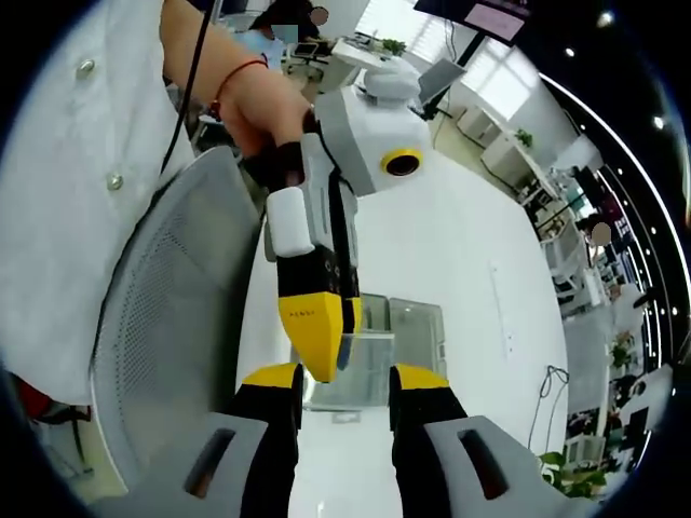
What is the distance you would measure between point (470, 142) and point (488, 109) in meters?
1.221

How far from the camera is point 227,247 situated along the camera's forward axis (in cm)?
28.7

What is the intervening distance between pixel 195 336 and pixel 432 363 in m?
0.346

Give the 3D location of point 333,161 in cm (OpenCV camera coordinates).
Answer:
(-0.8, -6.4, 13.2)

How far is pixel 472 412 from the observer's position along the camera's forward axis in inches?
12.95

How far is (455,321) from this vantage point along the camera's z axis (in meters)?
0.411

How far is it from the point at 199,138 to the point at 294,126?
1067 millimetres

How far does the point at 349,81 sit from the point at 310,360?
2.175 metres

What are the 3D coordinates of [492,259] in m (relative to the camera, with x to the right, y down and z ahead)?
(0.425, -0.014, 0.565)

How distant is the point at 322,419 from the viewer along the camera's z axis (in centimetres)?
25.5

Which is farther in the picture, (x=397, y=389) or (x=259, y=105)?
(x=259, y=105)

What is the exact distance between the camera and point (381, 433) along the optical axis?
26.8 cm

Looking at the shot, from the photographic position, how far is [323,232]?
0.352 ft

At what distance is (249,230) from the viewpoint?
1.095ft

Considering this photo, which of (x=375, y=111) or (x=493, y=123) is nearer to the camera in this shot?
(x=375, y=111)

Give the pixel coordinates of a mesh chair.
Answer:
[162,325]

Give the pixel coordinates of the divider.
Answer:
(368,354)

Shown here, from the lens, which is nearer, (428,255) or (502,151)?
(428,255)

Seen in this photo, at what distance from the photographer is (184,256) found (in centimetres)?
20.8

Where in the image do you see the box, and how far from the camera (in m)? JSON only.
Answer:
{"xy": [417, 325], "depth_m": 0.344}
